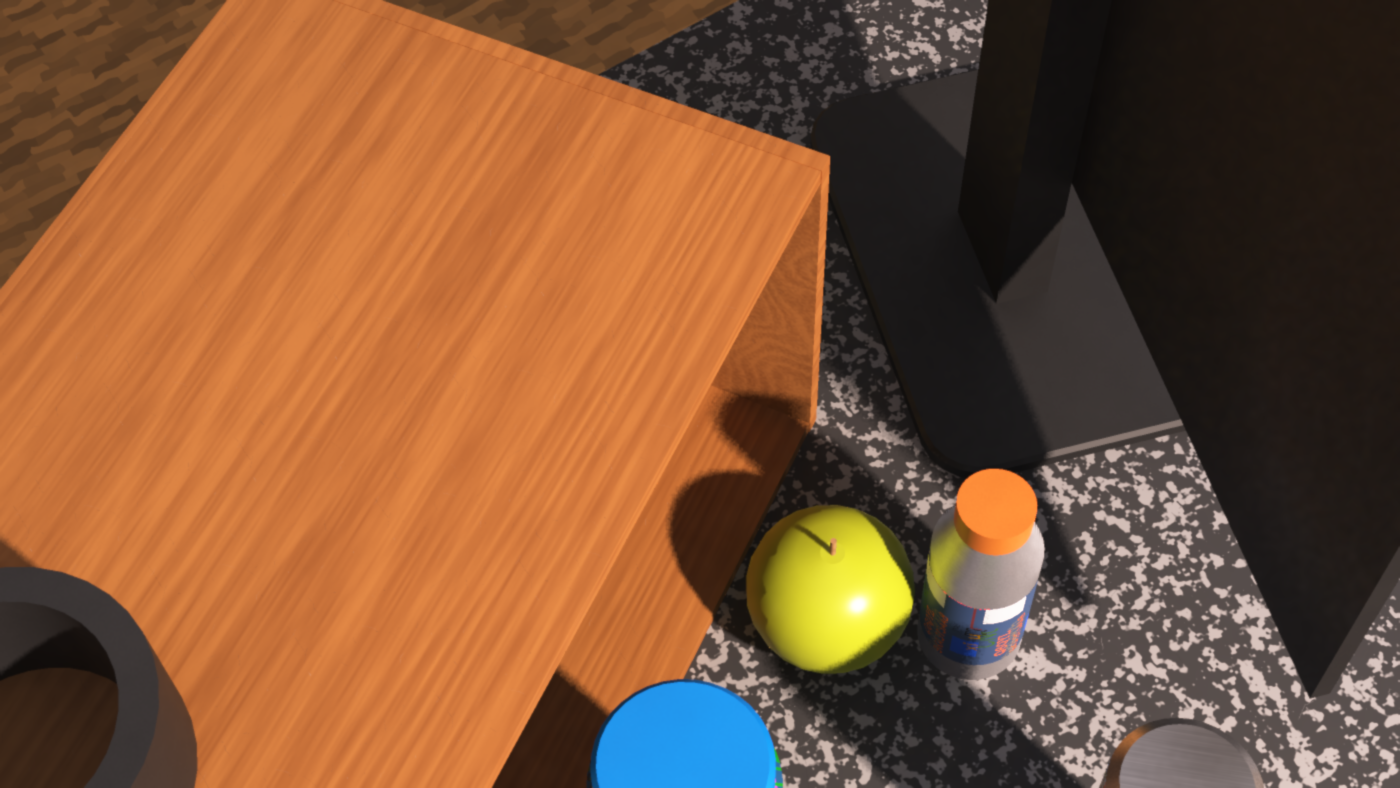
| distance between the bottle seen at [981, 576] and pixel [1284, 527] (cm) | 11.3 |
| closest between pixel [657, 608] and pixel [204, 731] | pixel [204, 731] |
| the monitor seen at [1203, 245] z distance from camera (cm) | 73.4 |
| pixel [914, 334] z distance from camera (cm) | 91.6 |
